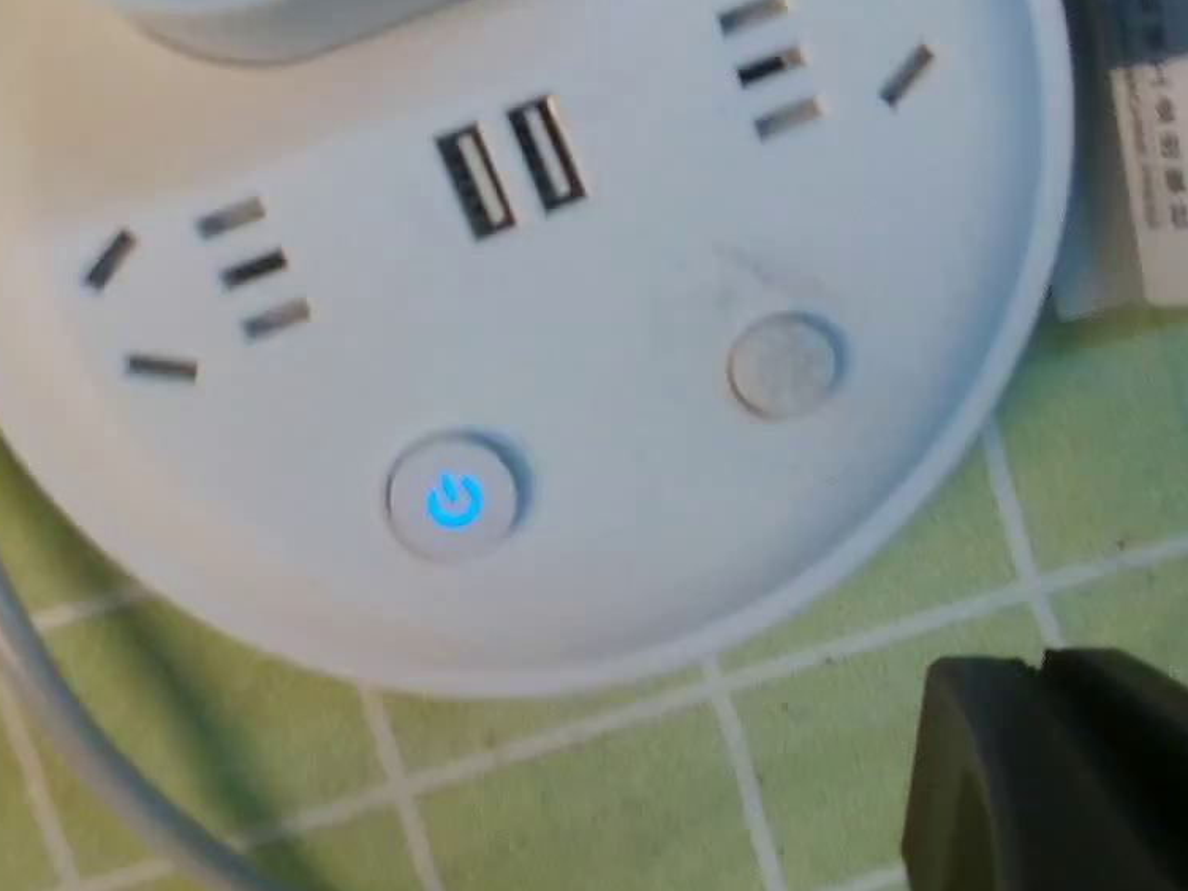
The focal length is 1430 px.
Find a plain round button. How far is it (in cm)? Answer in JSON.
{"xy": [785, 366], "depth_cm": 17.0}
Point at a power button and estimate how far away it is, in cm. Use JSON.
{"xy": [454, 499], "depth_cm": 16.9}
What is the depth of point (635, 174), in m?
0.165
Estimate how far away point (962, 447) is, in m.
0.179
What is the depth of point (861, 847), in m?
0.210
